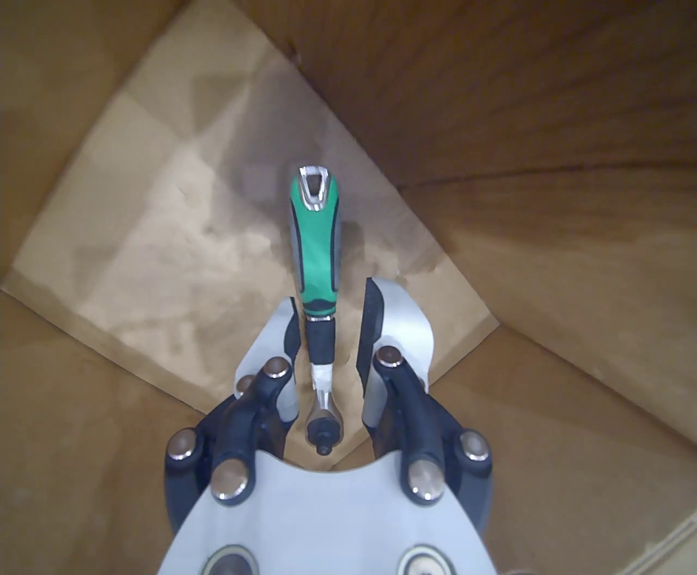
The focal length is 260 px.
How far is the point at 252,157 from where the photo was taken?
154 millimetres

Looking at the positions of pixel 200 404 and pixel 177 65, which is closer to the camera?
pixel 177 65

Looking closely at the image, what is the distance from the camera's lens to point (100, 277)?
0.161 meters

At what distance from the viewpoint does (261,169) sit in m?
0.157

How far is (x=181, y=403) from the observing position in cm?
19.7

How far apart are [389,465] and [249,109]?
176 mm

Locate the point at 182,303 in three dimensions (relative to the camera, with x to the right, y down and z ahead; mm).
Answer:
(-105, 16, 174)

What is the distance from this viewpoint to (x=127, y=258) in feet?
0.526

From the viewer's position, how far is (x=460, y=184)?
106 mm

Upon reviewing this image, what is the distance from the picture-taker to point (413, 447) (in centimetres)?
6.4

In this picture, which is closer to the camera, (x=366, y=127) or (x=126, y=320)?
(x=366, y=127)

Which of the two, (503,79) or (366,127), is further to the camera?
(366,127)

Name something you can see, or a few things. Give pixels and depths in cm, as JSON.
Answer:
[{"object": "box floor", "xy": [136, 263], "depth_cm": 16.2}, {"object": "green handle", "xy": [315, 239], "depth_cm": 14.7}]

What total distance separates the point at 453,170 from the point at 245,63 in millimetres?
127

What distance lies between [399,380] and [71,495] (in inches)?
6.61

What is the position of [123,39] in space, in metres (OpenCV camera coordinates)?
(-0.096, -0.107, 0.105)

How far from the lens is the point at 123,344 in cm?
17.7

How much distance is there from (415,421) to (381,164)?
136 mm
